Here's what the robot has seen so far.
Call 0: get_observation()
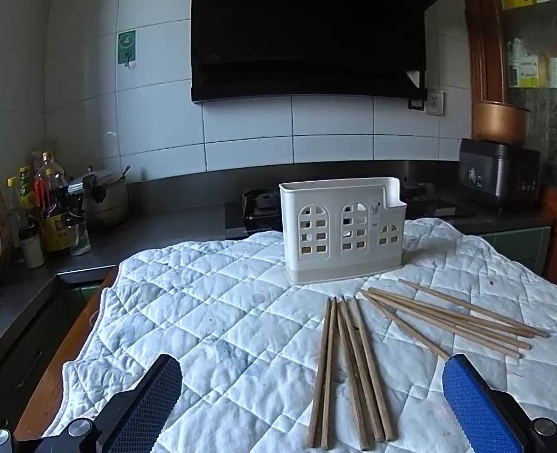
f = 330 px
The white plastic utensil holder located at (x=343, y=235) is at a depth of 0.480 m.
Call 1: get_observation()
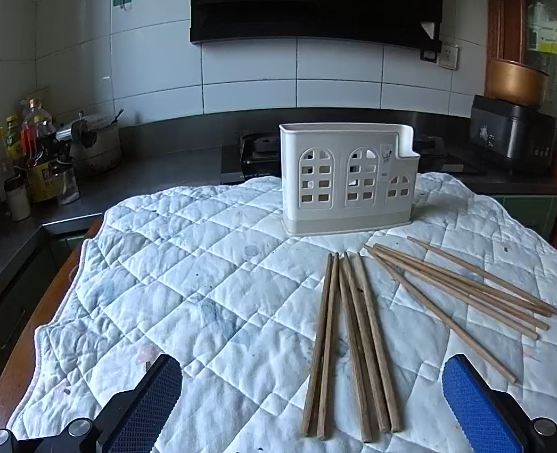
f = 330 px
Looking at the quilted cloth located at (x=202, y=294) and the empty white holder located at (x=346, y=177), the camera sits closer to the quilted cloth.
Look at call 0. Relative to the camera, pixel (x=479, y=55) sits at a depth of 1.158 m.
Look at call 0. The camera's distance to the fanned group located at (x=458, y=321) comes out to 0.349 m.
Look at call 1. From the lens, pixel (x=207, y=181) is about 0.767 m away.
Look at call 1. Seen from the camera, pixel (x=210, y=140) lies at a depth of 1.125 m.
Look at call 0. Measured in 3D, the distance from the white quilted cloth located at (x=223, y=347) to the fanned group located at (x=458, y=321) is 0.285 m.
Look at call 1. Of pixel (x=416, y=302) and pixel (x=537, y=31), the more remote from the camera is pixel (x=537, y=31).
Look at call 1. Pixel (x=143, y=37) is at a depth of 0.946 m.
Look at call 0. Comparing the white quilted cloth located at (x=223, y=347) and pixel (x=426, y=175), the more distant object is pixel (x=426, y=175).
